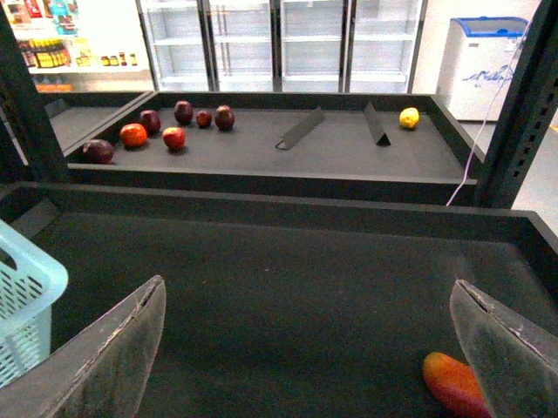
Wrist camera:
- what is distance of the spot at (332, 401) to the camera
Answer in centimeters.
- I'd say 47.3 centimeters.
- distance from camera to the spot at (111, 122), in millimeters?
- The camera is 1236 millimeters from the spot at (111, 122).
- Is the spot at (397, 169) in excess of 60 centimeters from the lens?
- yes
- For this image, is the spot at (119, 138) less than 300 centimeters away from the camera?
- yes
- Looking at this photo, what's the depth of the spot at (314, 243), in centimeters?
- That's 76.1 centimeters.
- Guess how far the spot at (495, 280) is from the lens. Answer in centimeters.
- About 65.8 centimeters.
